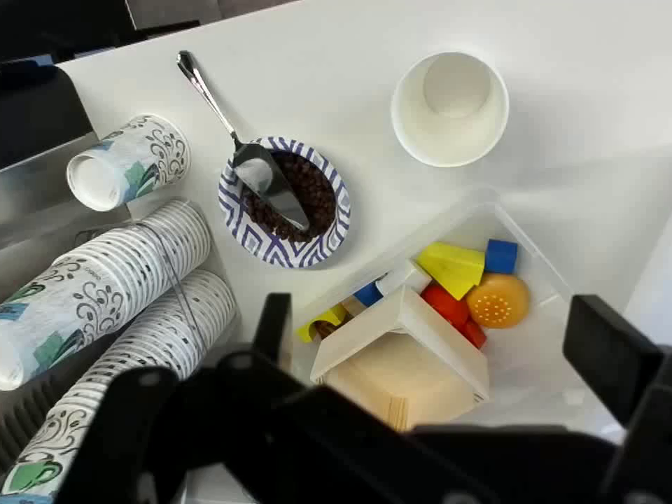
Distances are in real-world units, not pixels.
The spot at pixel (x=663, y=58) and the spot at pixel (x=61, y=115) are 59.4 cm apart.
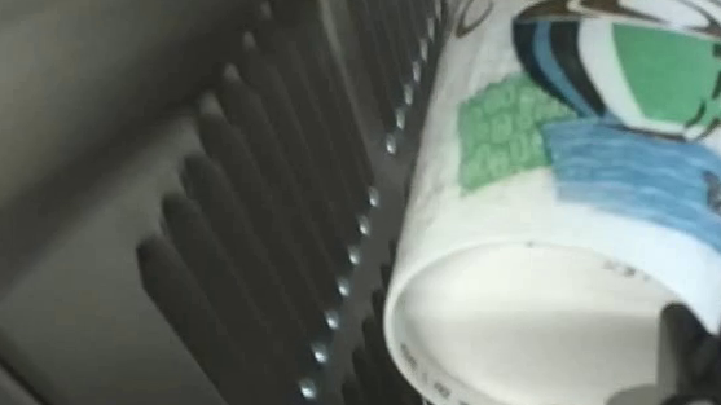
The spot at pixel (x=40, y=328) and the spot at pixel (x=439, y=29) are 23.5 cm apart.
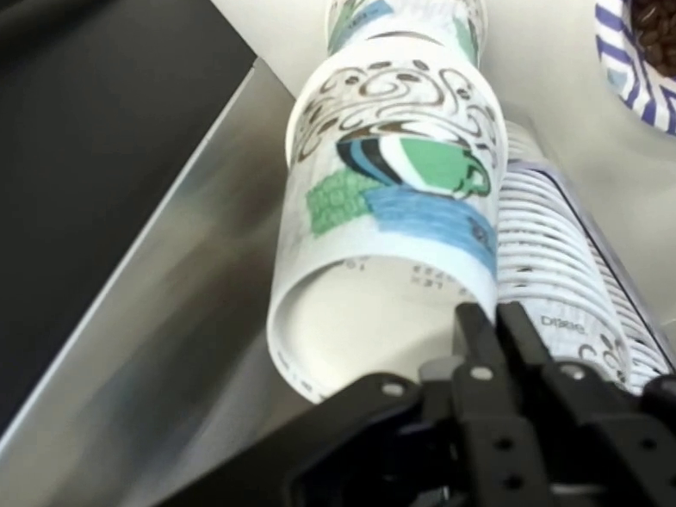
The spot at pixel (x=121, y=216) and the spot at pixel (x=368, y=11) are 13.3 cm apart.
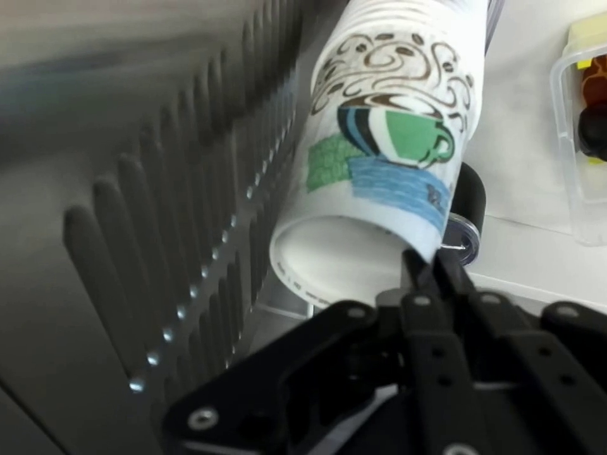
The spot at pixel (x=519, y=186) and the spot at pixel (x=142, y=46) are 49.4 cm apart.
